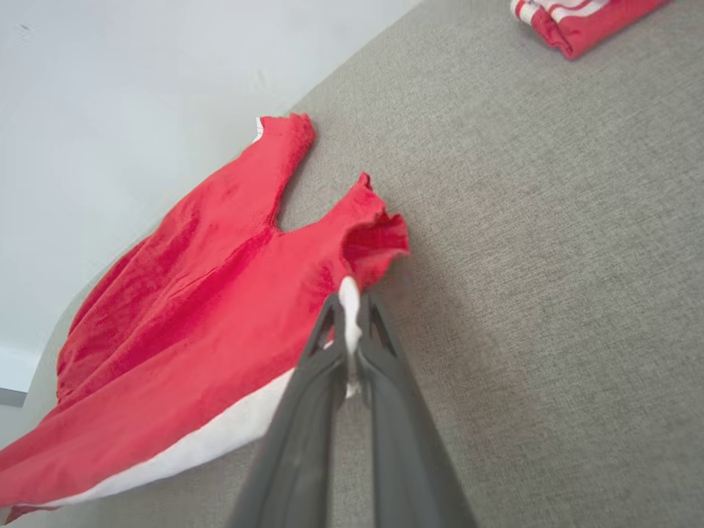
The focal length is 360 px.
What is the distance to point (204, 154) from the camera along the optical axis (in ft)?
2.128

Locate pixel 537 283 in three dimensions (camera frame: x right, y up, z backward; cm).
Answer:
(8.1, -0.8, -15.1)

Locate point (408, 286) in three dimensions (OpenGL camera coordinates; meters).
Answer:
(0.030, -0.012, -0.187)

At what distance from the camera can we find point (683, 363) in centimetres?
11.2

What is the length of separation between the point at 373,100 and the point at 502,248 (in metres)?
0.185

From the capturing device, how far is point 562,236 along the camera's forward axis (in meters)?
0.155

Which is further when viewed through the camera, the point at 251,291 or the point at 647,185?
the point at 251,291

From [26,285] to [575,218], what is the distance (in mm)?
1107

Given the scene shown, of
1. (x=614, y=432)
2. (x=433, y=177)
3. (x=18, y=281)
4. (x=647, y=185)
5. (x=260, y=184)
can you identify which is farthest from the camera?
(x=18, y=281)

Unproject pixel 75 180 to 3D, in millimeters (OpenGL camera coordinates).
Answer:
(-499, 150, -664)

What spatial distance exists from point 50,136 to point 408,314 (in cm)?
70.8

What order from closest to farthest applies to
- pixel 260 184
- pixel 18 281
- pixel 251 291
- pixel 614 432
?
pixel 614 432
pixel 251 291
pixel 260 184
pixel 18 281

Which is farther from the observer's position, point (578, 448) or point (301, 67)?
point (301, 67)

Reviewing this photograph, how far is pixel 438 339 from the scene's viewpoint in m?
0.166

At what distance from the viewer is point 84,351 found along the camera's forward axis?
1.045ft

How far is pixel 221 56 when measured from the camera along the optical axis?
54.1 centimetres

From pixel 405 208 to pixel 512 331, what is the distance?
96mm

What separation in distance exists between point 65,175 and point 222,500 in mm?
693

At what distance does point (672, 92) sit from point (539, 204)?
3.01 inches

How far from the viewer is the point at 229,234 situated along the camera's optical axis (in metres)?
0.303

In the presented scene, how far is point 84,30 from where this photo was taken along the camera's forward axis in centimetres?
50.1

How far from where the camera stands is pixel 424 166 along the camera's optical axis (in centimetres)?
22.0
